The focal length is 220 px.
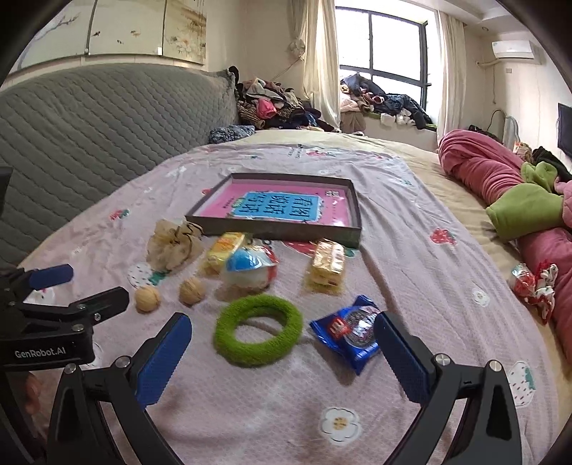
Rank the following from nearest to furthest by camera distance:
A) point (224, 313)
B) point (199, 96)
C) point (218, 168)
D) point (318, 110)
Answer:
1. point (224, 313)
2. point (218, 168)
3. point (199, 96)
4. point (318, 110)

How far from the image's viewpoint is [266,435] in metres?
0.121

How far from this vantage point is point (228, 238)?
0.317 m

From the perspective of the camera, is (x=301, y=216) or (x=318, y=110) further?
(x=318, y=110)

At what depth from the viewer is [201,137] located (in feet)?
3.732

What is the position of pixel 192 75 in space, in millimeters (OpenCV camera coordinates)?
(-591, -1127, 990)

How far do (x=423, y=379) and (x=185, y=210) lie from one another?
0.484m

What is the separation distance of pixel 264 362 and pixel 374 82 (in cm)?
373.2

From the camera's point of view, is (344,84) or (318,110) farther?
(344,84)

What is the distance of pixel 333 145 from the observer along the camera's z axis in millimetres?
1033

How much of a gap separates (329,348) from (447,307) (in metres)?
0.162

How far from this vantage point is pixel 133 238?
34.9 centimetres

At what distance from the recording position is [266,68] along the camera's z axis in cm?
201.2

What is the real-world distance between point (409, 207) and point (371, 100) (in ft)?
8.833

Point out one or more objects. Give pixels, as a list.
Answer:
- green ring (258,329)
- red-and-white wrapper (534,284)

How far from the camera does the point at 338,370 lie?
0.169 meters

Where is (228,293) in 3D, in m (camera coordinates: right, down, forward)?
(-0.065, 0.051, 0.249)

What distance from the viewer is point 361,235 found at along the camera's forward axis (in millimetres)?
350
